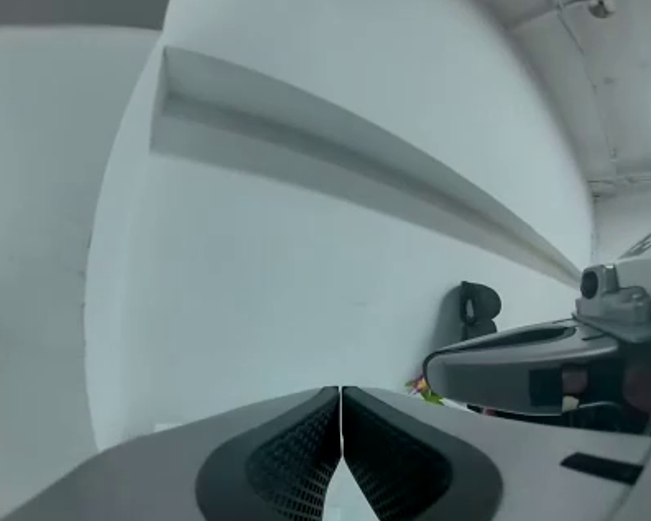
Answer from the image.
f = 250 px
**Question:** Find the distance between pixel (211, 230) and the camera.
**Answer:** 51.8 centimetres.

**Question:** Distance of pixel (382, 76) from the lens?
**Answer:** 55.4 centimetres.

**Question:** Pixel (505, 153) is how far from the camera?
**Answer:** 91.8 centimetres.

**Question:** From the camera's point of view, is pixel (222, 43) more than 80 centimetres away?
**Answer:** No.

